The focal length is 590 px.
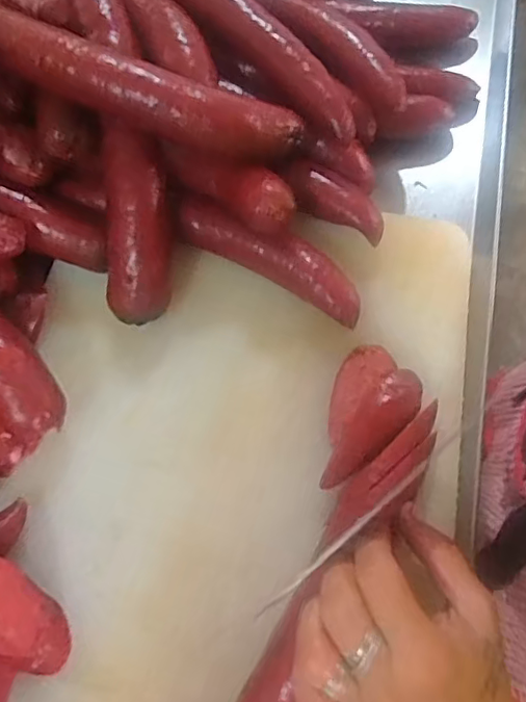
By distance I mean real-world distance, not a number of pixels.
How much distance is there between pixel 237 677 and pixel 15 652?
0.379 ft

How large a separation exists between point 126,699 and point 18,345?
20.0cm

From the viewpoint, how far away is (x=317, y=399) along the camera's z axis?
382 mm

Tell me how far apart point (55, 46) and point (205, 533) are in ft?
0.986

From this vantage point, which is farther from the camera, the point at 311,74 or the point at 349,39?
the point at 349,39

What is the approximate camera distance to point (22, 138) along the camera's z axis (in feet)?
1.248

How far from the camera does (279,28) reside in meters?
0.378

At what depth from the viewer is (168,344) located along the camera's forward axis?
0.402 m

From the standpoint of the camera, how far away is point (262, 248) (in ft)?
1.268

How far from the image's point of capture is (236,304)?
0.398 meters

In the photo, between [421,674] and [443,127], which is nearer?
[421,674]

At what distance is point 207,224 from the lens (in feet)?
1.300

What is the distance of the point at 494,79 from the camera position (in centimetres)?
48.7

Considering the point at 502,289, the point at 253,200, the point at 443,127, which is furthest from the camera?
the point at 502,289

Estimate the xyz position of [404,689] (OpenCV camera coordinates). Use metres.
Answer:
(0.061, 0.138, 0.269)

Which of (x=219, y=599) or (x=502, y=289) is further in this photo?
(x=502, y=289)

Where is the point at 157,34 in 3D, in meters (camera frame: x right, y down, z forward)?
(-0.072, -0.213, 0.375)

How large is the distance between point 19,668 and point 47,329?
18.7 cm

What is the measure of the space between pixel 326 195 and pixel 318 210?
13 mm

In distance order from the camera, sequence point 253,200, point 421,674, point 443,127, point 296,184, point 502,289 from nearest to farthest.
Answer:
point 421,674 < point 253,200 < point 296,184 < point 443,127 < point 502,289

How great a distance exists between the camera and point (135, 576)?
366 mm

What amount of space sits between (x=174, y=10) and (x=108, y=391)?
25.9cm

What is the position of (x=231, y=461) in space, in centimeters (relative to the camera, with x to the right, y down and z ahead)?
(-1.7, 6.4, 38.2)
